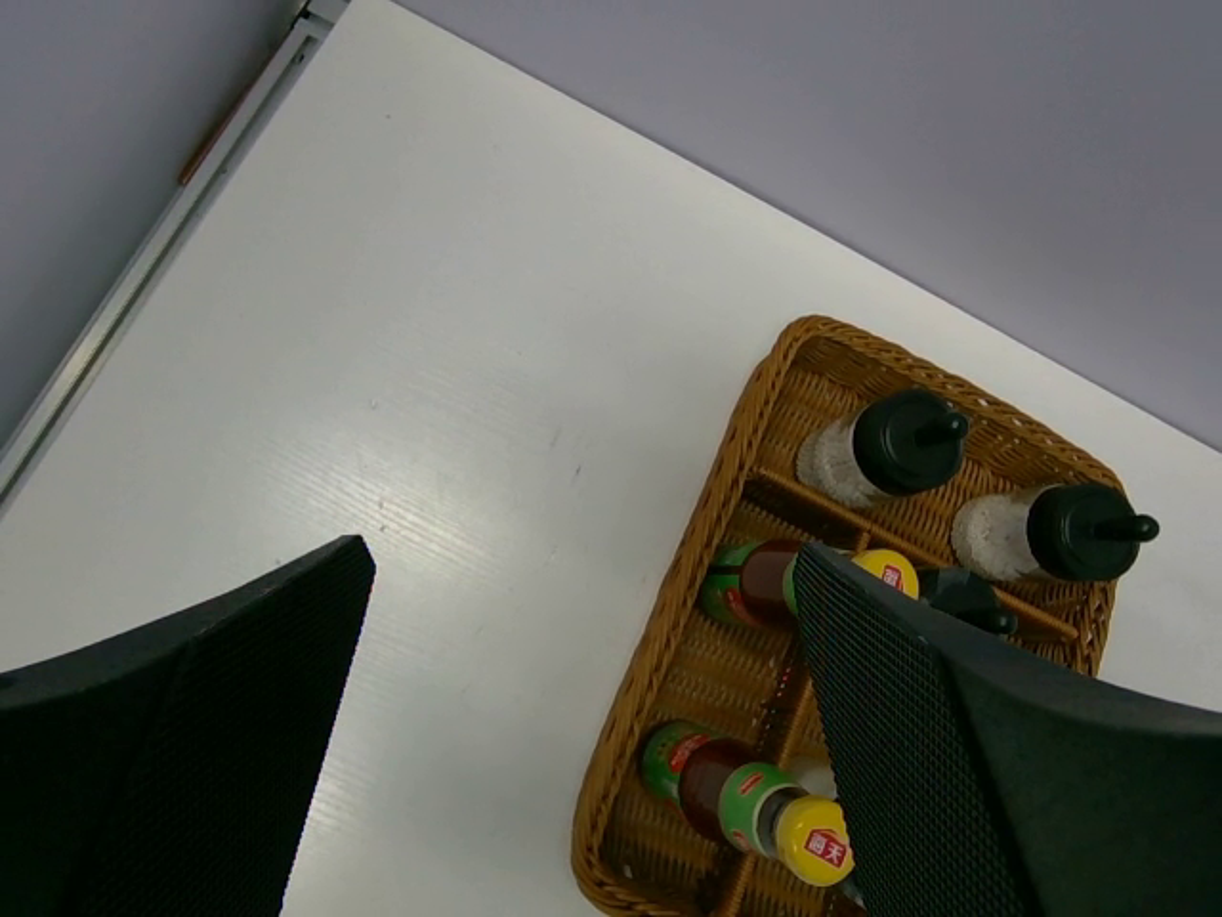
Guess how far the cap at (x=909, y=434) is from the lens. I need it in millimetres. 437
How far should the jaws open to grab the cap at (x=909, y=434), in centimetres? 6.8
